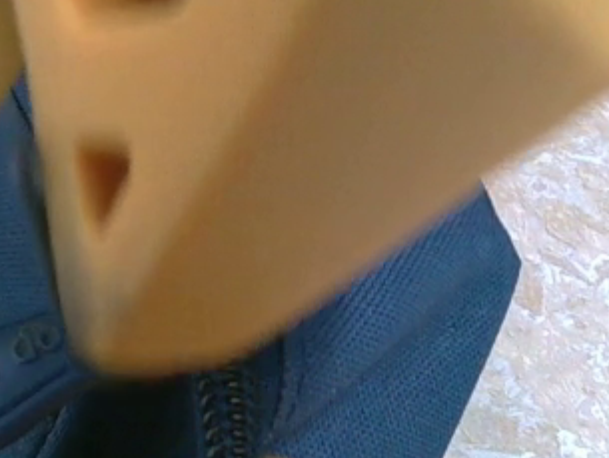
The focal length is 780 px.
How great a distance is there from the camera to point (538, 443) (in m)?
0.194

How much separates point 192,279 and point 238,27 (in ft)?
0.051

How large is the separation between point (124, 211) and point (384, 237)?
1.6 centimetres

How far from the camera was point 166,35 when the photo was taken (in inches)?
1.47

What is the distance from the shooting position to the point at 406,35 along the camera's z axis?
3.5cm

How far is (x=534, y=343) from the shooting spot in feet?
0.689

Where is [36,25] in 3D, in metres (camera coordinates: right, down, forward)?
(-0.015, -0.012, 0.043)

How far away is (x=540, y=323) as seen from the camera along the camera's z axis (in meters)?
0.213

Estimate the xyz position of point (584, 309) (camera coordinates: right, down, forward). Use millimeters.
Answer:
(73, 21, 215)

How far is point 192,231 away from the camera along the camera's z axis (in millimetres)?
41

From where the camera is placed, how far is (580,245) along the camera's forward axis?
0.227 metres

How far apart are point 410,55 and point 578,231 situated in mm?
207

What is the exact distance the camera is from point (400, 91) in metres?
0.038

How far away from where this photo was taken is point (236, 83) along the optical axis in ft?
0.117

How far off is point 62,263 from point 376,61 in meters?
0.025

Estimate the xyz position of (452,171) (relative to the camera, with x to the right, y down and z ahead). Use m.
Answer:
(0.008, -0.003, 0.045)

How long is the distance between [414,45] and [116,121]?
0.016 metres

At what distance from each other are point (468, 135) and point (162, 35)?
1.7 centimetres
